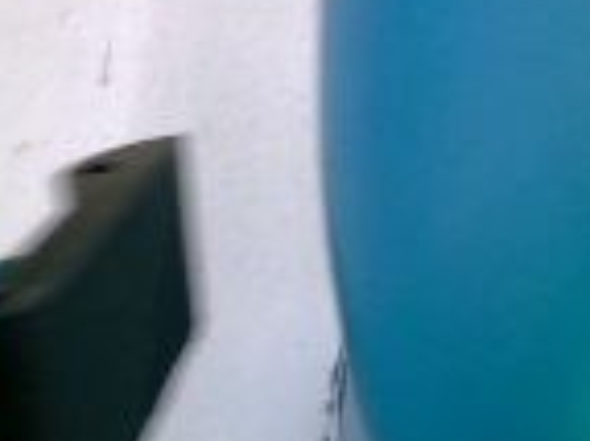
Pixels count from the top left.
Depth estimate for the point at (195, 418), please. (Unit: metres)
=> 0.192
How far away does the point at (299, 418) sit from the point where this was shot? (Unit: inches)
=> 7.5
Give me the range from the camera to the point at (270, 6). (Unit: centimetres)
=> 25.2
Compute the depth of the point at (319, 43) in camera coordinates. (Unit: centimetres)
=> 24.5
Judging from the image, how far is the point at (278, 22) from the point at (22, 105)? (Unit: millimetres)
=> 69
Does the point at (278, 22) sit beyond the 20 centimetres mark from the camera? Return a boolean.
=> true
